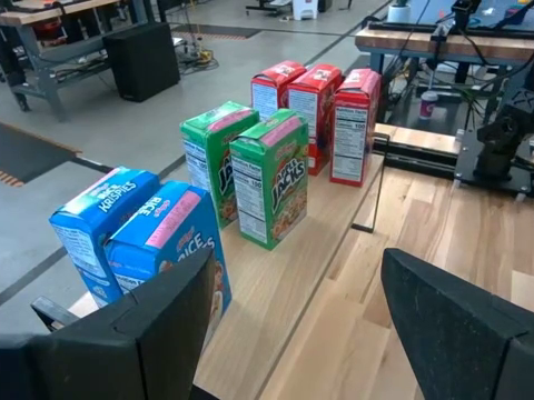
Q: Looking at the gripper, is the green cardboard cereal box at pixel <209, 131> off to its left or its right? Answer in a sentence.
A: The side of the gripper that the green cardboard cereal box at pixel <209, 131> is on is the left.
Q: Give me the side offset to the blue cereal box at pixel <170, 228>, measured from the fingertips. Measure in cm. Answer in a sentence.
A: To be in line with the blue cereal box at pixel <170, 228>, the fingertips should slide 7.4cm to the left.
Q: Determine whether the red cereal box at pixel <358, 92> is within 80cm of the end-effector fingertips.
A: Yes.
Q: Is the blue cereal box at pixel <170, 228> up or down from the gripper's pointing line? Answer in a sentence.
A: In gripper coordinates, pointing straight at the blue cereal box at pixel <170, 228> requires the gripper to move down.
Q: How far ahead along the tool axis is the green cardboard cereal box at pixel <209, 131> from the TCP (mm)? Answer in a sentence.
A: To be level with the green cardboard cereal box at pixel <209, 131>, the gripper must still advance 246mm.
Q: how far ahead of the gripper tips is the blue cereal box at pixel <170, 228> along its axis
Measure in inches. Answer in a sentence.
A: The forward distance from the fingertips along the gripper's axis to the blue cereal box at pixel <170, 228> is 4.5in.
